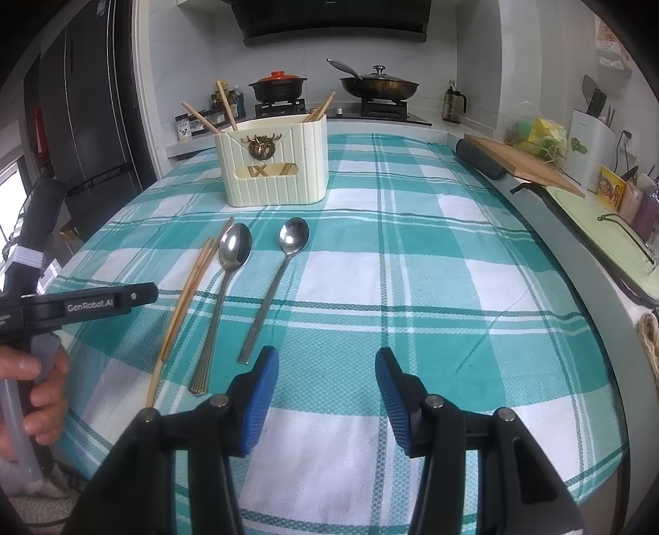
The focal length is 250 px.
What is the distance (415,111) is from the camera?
3.375 feet

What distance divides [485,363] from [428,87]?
4.468ft

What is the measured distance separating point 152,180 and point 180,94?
0.403m

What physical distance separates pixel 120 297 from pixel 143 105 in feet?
3.066

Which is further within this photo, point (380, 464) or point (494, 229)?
point (494, 229)

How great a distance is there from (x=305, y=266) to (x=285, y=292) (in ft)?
0.132

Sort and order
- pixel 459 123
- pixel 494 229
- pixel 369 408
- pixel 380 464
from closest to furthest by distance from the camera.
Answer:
pixel 380 464 < pixel 369 408 < pixel 494 229 < pixel 459 123

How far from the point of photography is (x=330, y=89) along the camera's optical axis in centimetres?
100.9

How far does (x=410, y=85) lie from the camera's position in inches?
27.56

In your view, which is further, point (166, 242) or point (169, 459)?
point (166, 242)

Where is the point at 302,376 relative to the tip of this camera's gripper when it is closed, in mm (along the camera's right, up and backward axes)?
(-17, -29, -43)

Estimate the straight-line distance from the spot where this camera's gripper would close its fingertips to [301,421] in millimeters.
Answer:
58

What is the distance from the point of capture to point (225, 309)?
221mm

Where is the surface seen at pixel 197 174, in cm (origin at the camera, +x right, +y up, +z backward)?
(-32.4, 28.1, -54.3)

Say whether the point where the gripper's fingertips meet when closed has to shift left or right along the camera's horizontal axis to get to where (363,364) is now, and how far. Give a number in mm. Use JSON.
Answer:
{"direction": "right", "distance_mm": 27}

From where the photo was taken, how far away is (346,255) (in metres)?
0.270

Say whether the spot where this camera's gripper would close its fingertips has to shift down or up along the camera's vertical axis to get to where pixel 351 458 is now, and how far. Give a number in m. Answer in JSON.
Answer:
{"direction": "down", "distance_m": 0.069}

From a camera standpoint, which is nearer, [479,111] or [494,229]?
[494,229]

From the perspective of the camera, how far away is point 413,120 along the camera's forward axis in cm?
74.4

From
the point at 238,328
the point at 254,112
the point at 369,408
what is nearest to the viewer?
the point at 369,408

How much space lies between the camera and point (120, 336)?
194 millimetres

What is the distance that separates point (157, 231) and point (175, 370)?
0.280 metres

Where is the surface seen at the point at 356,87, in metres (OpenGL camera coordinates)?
(0.118, 0.743, -0.737)

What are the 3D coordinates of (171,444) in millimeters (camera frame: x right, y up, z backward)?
(-52, -54, -61)

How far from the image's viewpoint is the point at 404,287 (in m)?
0.232

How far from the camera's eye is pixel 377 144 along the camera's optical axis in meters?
0.636

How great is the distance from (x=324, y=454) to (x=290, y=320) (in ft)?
0.369
